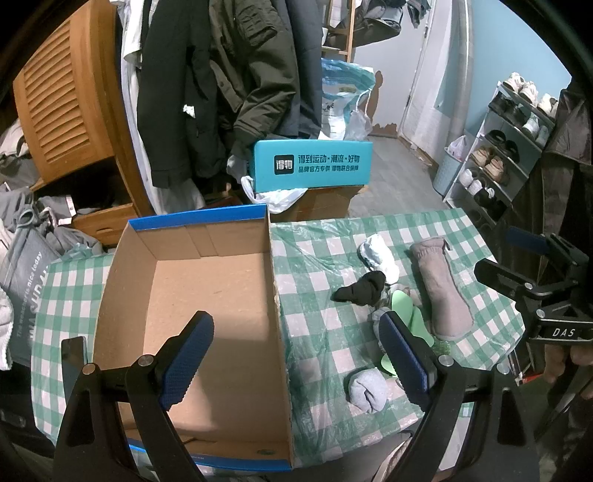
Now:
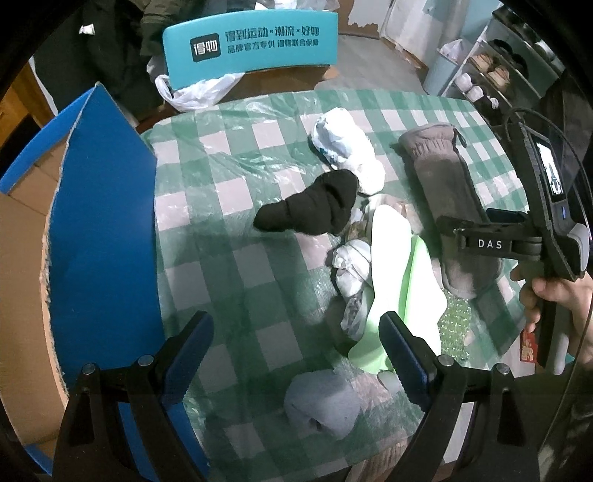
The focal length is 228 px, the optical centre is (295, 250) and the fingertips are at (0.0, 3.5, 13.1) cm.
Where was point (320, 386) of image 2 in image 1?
[369, 373]
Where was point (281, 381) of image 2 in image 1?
[344, 379]
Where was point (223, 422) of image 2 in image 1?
[310, 403]
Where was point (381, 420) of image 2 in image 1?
[400, 407]
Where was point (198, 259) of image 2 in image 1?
[302, 312]
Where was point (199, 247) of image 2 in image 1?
[302, 306]
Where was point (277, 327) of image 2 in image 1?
[342, 351]
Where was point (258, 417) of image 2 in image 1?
[331, 400]
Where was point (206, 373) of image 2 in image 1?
[304, 372]
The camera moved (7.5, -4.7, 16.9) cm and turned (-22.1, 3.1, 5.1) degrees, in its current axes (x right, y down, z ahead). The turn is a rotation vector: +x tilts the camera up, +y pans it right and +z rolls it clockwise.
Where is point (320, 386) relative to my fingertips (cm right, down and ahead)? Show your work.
In image 1: (369, 373)
Lens distortion: too large to triangulate
Depth by eye ≈ 13.2 cm
Right of the camera ≈ 1.7 cm
Down from the camera ≈ 9.2 cm
From the fingertips = (right, down, depth) - fingertips = (1.7, 9.2, 13.2) - (0.0, 3.5, 13.1) = (1.7, 5.7, 0.1) cm
Between the fingers? no
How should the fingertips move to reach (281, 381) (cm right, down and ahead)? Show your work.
In image 1: (344, 379)
Lens distortion: too large to triangulate
Depth by eye ≈ 16.0 cm
Right of the camera ≈ -1.1 cm
Down from the camera ≈ 10.5 cm
From the fingertips = (right, down, depth) - fingertips = (-1.1, 10.5, 16.0) - (0.0, 3.5, 13.1) = (-1.1, 7.0, 2.9) cm
Between the fingers? no
